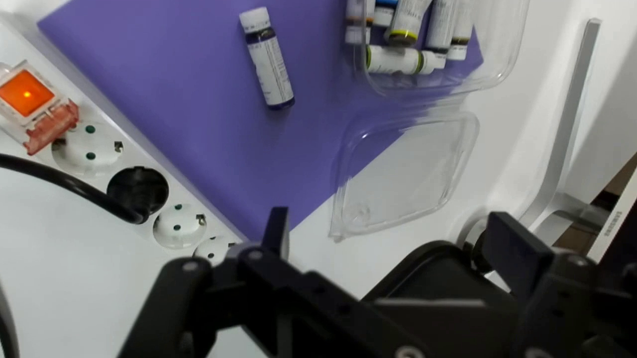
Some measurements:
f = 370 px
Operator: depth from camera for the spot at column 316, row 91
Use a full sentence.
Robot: The spot at column 316, row 91 is at a depth of 13.3 inches.
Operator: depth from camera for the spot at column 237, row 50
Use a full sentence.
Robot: The spot at column 237, row 50 is at a depth of 11.5 inches.
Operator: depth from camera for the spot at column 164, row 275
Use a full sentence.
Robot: The spot at column 164, row 275 is at a depth of 4.1 inches.
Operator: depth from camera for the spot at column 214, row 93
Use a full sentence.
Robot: The spot at column 214, row 93 is at a depth of 11.7 inches.
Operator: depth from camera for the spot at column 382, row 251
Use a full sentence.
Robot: The spot at column 382, row 251 is at a depth of 17.9 inches.
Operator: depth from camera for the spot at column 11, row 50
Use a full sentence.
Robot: The spot at column 11, row 50 is at a depth of 8.1 inches.
